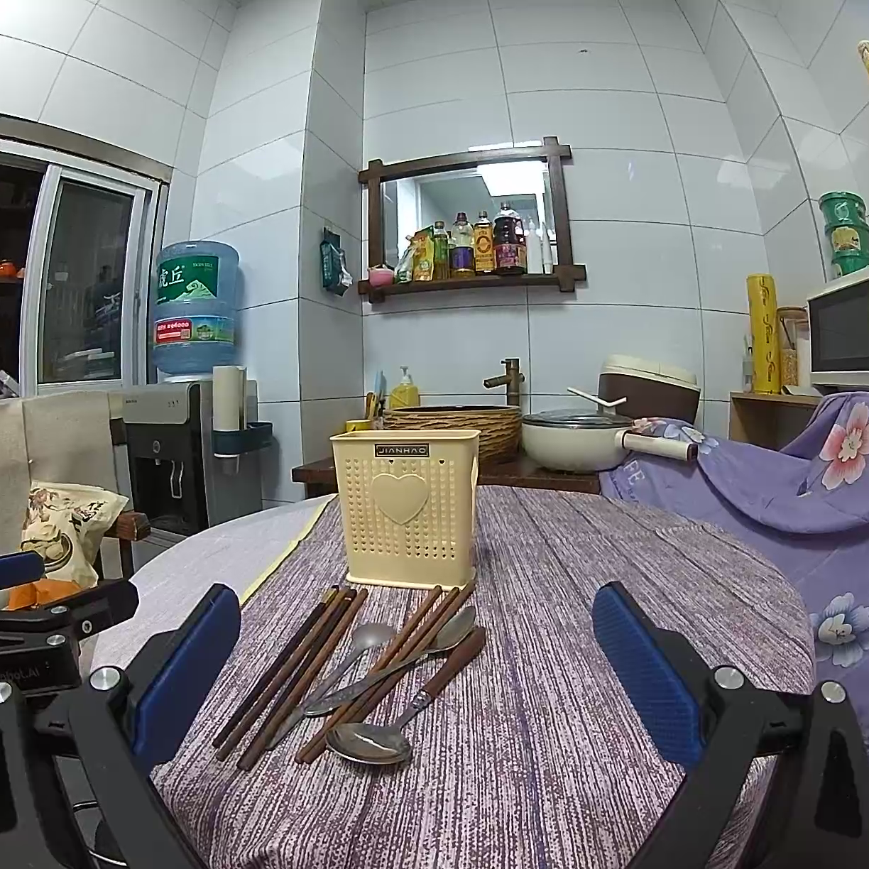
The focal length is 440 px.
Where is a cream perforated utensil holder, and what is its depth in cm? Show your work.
Position in the image: (407, 485)
Opposite edges: (341, 509), (475, 508)
Apparent size = sqrt((475 - 341)^2 + (509 - 508)^2) = 134 px
Real size ≈ 13.6 cm
Depth = focal length * real size / apparent size = 440 * 13.6 / 134 = 44.7 cm
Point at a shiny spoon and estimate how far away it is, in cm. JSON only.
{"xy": [458, 626], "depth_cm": 35.4}
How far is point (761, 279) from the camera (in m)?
0.899
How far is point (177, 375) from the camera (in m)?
1.105
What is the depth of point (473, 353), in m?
1.428
